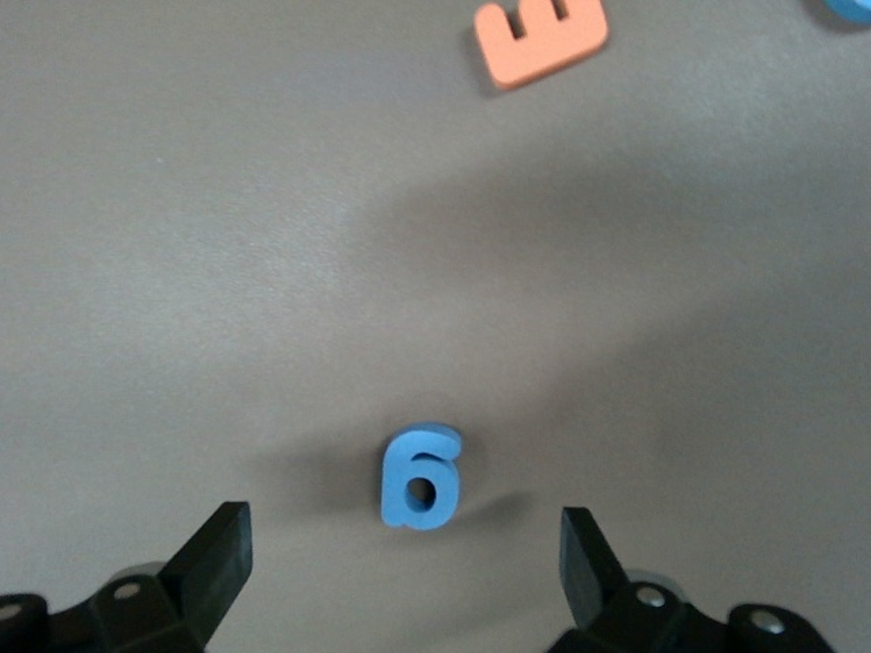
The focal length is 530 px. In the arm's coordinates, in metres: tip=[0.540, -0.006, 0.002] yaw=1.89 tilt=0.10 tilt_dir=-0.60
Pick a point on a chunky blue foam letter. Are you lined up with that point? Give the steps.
Chunky blue foam letter: at (422, 452)
Going straight down, the gripper lands at: (407, 530)
Offset right in the picture ≈ 0.005 m
Offset up in the picture ≈ 0.026 m
Picture right, in the arm's axes = (cos(yaw), sin(yaw)) = (cos(1.89), sin(1.89)) = (-0.314, 0.949)
Picture up, in the arm's axes = (-sin(yaw), cos(yaw)) = (-0.949, -0.314)
Move = offset right · picture right + offset up · picture up = 0.005 · (-0.314, 0.949) + 0.026 · (-0.949, -0.314) = (-0.026, -0.003) m
Target = tip + move = (0.540, -0.006) + (-0.026, -0.003) = (0.514, -0.009) m
Distance to move = √((-0.026)² + (-0.003)²) = 0.026 m
Lined up (within 0.02 m)? 0.026 ≥ 0.02, so no
